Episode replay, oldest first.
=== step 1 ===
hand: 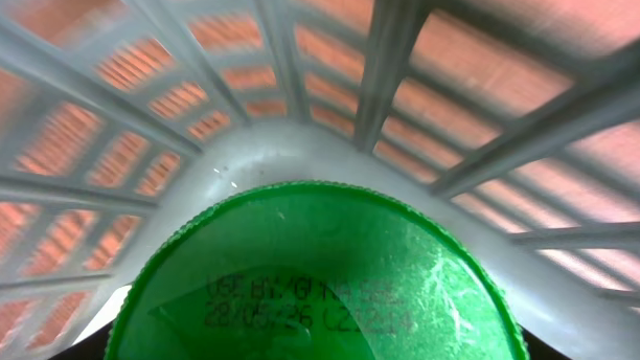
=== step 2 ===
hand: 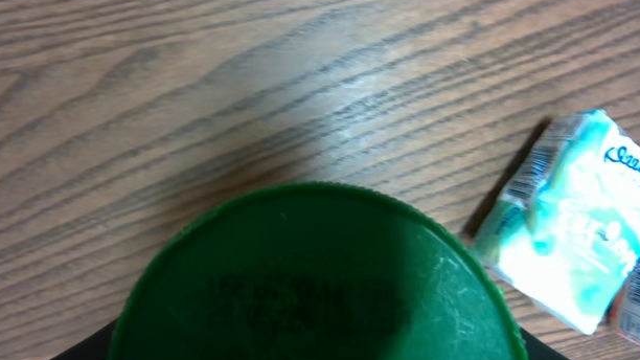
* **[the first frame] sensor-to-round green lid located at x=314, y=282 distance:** 5.8 centimeters.
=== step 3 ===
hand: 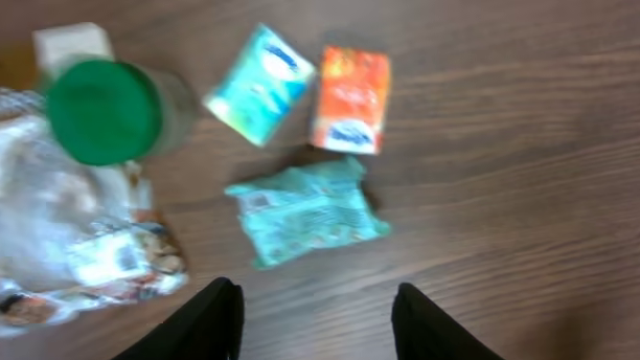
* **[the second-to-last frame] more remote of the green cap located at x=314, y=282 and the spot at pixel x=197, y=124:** The spot at pixel x=197, y=124.
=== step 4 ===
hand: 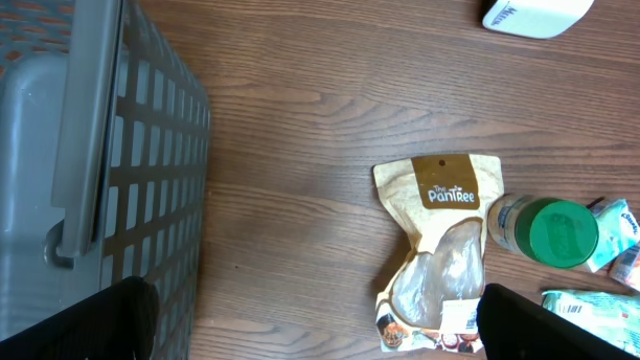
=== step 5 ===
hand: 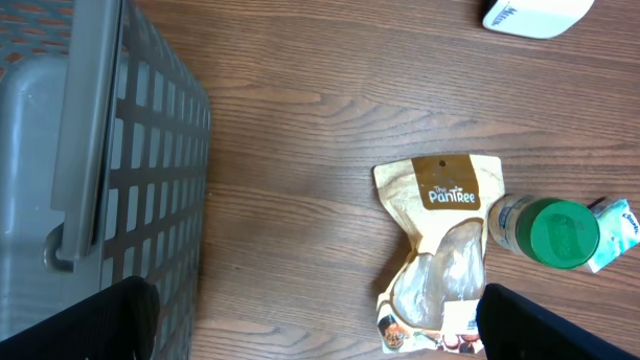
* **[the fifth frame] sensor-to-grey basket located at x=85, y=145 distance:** 12.6 centimeters.
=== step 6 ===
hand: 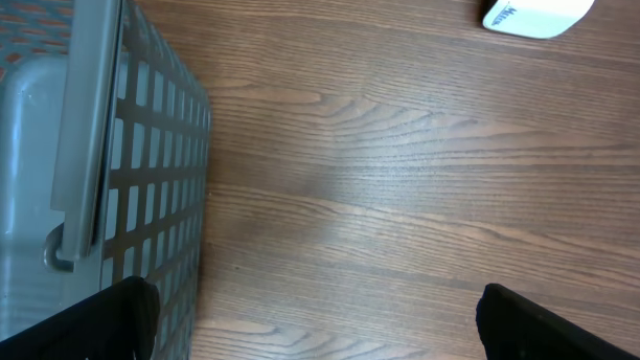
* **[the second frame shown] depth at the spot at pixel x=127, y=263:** 14.9 centimeters.
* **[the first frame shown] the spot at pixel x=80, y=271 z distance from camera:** 13.3 centimeters.
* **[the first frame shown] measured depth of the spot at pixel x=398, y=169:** 14.3 centimeters.
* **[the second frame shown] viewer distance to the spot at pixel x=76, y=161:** 14.4 centimeters.
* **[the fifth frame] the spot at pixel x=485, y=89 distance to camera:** 40.4 centimeters.
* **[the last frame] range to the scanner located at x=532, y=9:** 34.8 centimeters.
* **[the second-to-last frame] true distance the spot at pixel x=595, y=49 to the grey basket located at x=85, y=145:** 52.0 centimeters.
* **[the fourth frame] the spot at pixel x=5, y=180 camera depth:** 38.0 centimeters.
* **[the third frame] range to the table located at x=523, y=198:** 30.2 centimeters.
